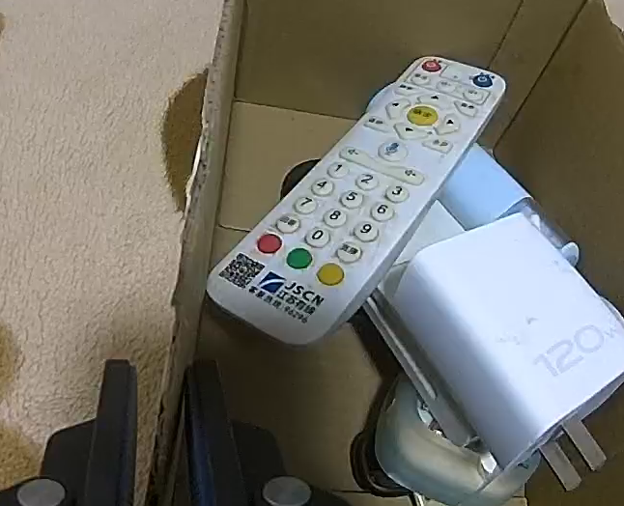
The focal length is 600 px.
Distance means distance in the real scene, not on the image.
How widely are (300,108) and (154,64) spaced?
0.079m

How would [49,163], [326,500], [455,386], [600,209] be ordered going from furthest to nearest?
[49,163]
[600,209]
[455,386]
[326,500]

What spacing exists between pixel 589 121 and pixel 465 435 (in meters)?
0.125

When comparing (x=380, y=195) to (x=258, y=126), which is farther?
(x=258, y=126)

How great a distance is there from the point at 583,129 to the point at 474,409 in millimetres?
123

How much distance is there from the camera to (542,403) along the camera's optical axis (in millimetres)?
135

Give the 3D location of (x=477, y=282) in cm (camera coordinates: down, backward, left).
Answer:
(0.8, -15.9, -4.6)

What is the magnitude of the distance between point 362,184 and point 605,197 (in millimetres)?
91

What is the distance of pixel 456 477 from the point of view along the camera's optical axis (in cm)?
17.5

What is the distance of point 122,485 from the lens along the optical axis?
0.080 meters

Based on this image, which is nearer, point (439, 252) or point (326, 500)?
point (326, 500)

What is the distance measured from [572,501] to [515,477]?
1.24 inches

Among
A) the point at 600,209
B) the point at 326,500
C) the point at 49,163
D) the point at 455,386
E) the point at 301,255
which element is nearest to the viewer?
the point at 326,500

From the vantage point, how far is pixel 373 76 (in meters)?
0.248

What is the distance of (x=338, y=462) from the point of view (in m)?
0.200

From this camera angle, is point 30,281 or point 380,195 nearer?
point 380,195

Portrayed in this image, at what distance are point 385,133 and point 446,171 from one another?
2.7 cm

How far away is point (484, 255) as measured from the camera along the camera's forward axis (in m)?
0.166

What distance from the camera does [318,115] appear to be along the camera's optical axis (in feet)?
0.885

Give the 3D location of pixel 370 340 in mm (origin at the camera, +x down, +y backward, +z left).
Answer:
(32, -223, -23)

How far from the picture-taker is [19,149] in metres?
0.241

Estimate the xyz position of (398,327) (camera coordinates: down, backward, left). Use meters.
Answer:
(0.022, -0.180, -0.027)

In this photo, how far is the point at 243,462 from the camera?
90 millimetres
